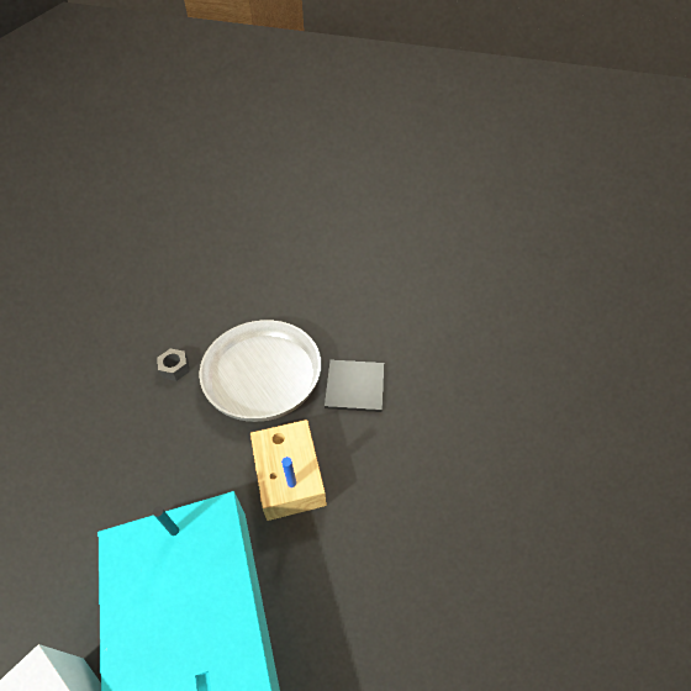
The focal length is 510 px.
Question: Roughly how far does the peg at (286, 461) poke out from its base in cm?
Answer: 3.8

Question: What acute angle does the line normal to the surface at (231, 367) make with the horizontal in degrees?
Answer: 90

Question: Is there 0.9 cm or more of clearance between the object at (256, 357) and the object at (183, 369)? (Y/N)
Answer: Y

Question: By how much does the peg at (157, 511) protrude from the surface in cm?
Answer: 3.7

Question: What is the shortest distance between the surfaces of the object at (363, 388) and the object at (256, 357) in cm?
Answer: 1.0

